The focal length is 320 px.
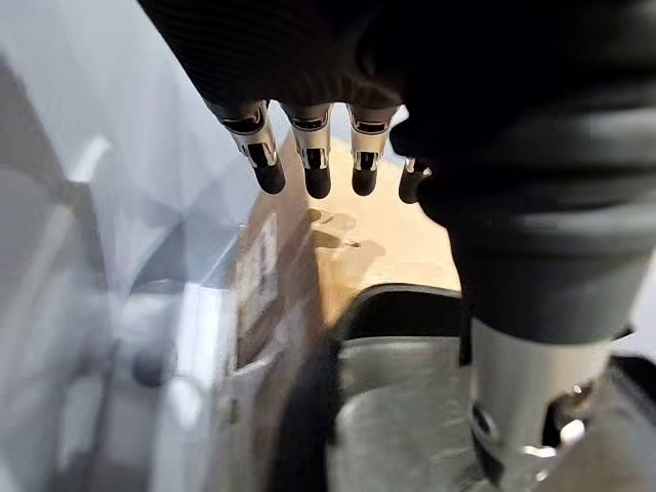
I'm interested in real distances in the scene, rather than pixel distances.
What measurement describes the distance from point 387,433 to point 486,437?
0.038 meters

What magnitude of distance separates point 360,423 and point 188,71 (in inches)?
4.51

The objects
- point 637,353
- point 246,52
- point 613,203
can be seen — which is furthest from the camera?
point 637,353

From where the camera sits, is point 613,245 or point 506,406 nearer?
point 613,245

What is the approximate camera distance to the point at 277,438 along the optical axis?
5.68 inches

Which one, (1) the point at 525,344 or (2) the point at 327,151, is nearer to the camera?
(1) the point at 525,344

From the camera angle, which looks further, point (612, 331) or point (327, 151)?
point (327, 151)

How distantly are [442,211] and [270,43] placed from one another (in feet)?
0.158

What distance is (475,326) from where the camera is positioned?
0.071 m

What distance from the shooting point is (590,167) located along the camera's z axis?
46 mm

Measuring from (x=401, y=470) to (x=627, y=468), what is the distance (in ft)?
0.279

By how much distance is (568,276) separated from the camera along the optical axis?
53 mm

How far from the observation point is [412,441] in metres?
0.107

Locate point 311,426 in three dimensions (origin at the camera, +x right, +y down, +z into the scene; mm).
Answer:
(-9, 60, 120)

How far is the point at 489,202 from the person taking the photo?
5.4 centimetres

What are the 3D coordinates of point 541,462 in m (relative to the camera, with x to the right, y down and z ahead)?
(0.048, 0.046, 0.076)

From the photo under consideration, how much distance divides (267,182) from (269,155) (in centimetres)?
1.5

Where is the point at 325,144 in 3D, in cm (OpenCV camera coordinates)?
(-0.4, -5.6, 14.9)

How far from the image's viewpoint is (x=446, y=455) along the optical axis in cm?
10.4

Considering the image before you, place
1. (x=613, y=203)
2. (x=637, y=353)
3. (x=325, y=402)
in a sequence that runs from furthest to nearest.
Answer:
(x=637, y=353) > (x=325, y=402) > (x=613, y=203)

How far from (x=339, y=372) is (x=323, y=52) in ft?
0.319

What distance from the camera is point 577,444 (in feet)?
0.388

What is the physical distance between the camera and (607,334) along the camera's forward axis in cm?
5.8
